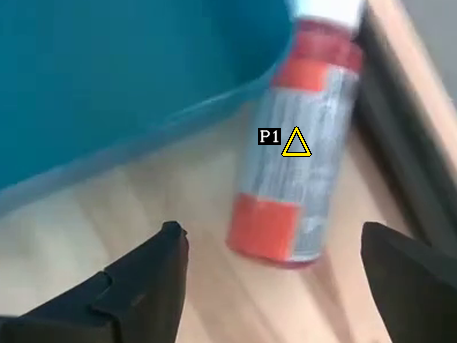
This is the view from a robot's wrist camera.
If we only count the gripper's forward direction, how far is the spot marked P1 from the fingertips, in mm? 25
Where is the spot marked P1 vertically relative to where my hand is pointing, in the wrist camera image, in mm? up by 21
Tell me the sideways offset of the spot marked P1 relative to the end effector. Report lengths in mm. right by 8
